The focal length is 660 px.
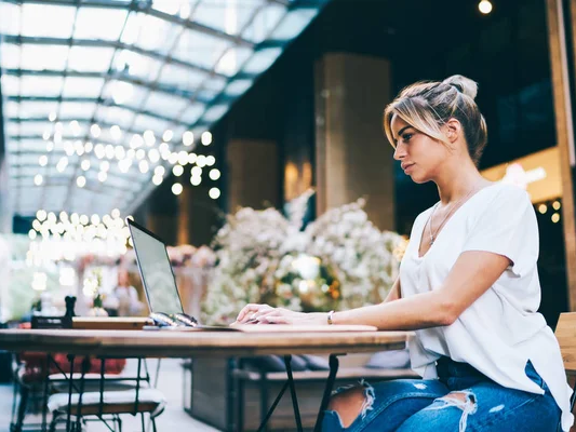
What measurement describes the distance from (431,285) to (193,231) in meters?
17.6

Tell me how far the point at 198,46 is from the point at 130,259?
7990 millimetres

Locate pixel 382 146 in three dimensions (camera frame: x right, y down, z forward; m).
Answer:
(1.49, -1.10, 10.53)

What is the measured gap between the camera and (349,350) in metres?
1.19

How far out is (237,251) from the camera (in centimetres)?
762

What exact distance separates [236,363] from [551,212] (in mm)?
3818

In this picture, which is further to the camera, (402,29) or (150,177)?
(150,177)

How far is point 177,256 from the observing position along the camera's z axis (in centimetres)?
1676

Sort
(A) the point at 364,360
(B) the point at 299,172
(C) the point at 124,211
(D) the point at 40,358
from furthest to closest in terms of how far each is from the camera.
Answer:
(C) the point at 124,211, (B) the point at 299,172, (A) the point at 364,360, (D) the point at 40,358

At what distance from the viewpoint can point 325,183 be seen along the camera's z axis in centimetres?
1022

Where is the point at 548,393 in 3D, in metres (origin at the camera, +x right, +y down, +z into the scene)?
(0.54, 0.37, 1.39)

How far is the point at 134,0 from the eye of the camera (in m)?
9.55

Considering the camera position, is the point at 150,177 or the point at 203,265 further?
the point at 150,177

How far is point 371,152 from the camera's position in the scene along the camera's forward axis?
1045 centimetres

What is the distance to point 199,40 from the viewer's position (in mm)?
10686

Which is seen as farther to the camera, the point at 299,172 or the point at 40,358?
the point at 299,172

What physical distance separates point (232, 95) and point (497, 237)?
456 inches

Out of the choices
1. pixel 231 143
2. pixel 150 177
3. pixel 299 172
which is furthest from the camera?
pixel 150 177

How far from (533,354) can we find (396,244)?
6.41 m

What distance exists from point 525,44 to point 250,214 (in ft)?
12.5

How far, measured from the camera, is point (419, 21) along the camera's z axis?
9226 millimetres

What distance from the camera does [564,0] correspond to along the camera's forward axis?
5.21m

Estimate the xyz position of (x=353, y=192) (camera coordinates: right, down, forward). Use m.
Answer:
(1.01, -0.36, 10.23)
